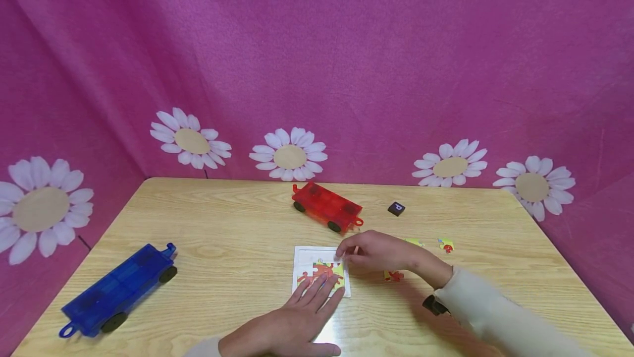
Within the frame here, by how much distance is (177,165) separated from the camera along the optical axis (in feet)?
2.08

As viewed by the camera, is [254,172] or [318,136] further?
[254,172]

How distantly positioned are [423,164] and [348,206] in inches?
8.95

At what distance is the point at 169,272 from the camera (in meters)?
0.47

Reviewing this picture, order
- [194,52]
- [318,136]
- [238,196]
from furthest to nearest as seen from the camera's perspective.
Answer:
[238,196], [318,136], [194,52]

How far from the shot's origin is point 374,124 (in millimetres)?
535

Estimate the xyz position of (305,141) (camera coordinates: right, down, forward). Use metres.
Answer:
(-0.016, -0.095, 0.570)

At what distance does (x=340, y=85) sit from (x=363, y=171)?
25.9 cm

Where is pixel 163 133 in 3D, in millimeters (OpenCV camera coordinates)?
(-336, -112, 558)

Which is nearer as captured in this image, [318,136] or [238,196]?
[318,136]

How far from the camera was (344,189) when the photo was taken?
657mm

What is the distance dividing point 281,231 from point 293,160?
0.19 m

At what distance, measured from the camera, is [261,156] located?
0.59 meters

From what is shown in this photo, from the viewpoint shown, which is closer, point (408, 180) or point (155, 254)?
point (155, 254)

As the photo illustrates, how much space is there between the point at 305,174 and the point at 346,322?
373 millimetres

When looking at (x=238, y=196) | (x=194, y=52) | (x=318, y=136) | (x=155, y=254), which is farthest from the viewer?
(x=238, y=196)

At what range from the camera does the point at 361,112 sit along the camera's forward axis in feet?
1.68

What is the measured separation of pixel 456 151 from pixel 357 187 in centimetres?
25.2

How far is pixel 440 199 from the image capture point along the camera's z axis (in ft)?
2.11

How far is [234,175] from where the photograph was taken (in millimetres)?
662

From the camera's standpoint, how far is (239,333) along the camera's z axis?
0.35m

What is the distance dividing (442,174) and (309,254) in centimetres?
41.3

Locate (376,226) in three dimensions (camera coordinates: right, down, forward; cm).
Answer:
(14.8, 12.3, 58.1)
